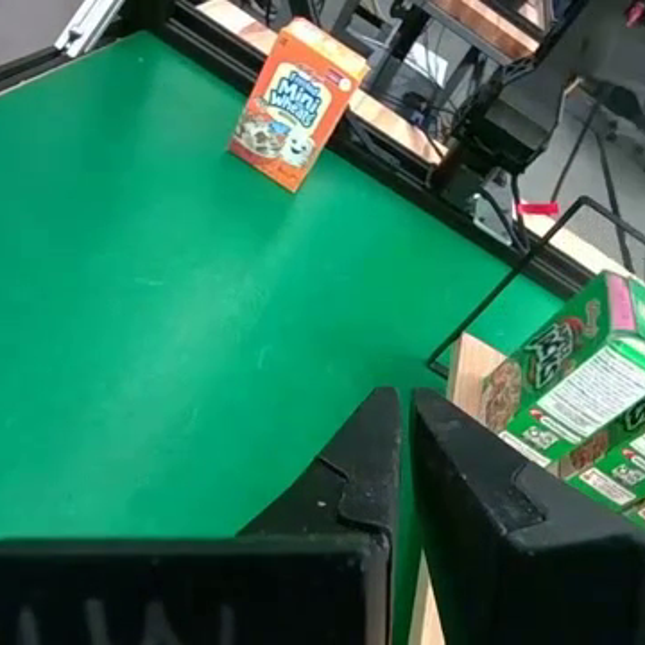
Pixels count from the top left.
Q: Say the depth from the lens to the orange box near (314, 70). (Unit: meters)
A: 0.466 meters
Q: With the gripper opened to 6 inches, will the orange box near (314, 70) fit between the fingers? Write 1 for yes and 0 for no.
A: 1
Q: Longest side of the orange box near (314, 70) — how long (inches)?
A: 4.9 inches
